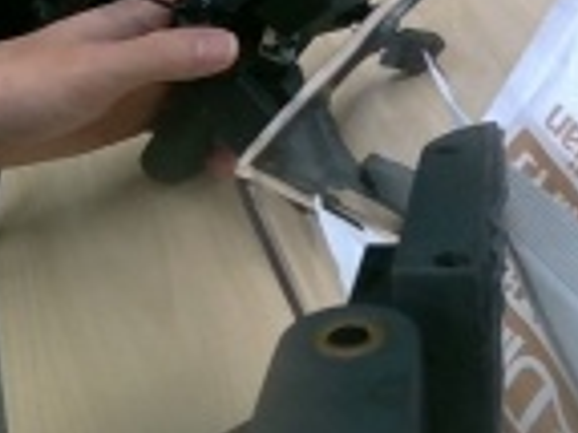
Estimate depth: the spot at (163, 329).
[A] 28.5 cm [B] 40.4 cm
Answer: B
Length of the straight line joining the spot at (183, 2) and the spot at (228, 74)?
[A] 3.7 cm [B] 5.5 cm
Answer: A
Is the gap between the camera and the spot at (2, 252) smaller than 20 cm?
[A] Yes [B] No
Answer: B
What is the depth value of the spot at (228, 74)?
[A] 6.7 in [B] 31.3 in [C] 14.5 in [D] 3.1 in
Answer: C
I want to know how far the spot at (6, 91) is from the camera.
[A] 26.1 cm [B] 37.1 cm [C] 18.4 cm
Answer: B
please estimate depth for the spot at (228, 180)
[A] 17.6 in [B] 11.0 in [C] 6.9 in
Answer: A
